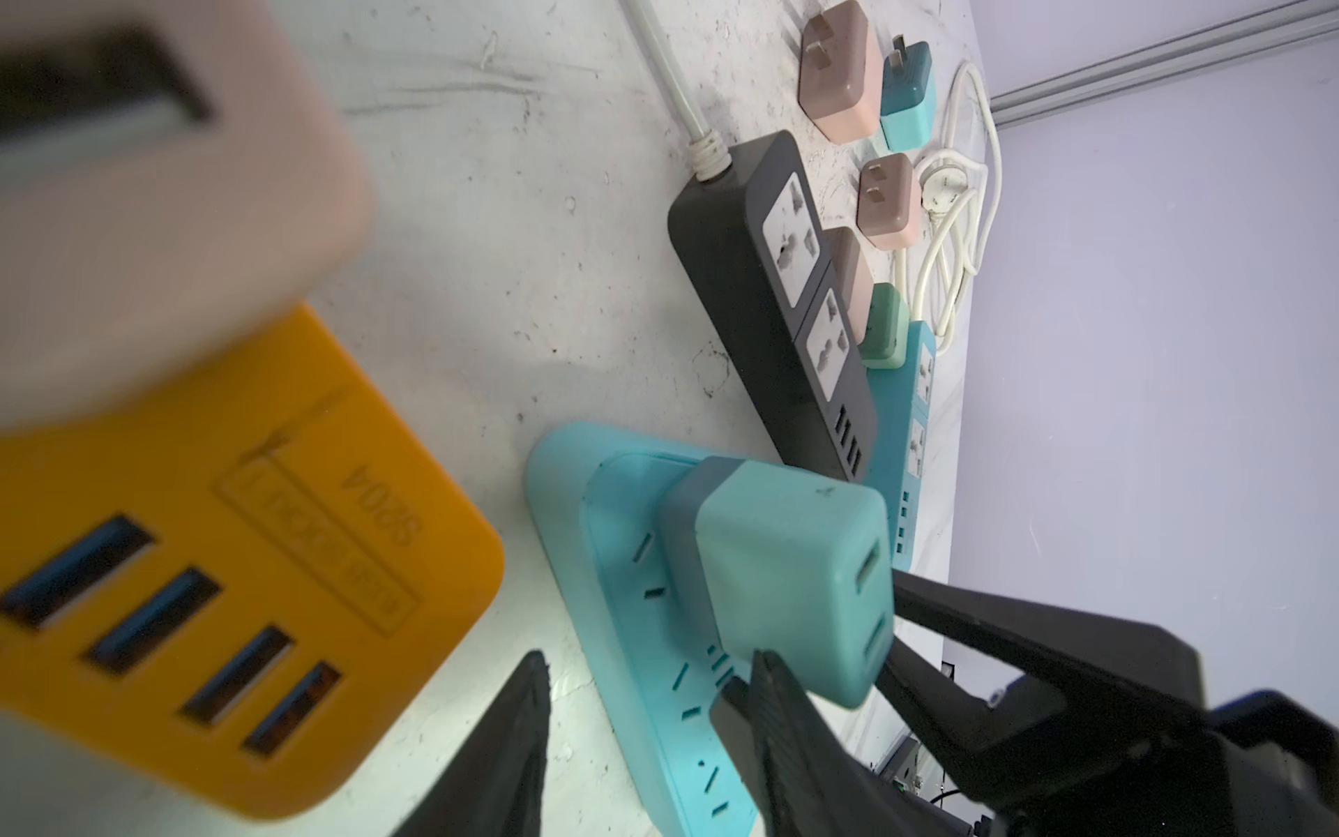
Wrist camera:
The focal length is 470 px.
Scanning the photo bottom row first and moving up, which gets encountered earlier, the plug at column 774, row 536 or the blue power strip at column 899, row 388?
the plug

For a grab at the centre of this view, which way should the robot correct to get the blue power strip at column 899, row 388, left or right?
right

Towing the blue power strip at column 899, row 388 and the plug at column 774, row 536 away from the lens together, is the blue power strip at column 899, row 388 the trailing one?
no

